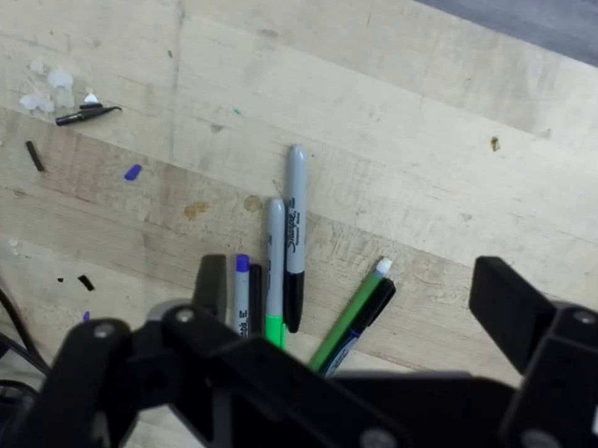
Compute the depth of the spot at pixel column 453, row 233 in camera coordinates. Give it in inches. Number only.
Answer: 12.2
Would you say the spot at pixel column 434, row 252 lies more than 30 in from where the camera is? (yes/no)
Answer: no
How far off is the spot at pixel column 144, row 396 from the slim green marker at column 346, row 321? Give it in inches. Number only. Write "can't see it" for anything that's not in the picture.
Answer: 9.2
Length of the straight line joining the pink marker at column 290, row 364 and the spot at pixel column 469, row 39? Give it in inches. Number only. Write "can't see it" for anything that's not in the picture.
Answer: can't see it
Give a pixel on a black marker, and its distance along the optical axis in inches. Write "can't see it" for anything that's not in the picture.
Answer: column 377, row 305, 12.7 in
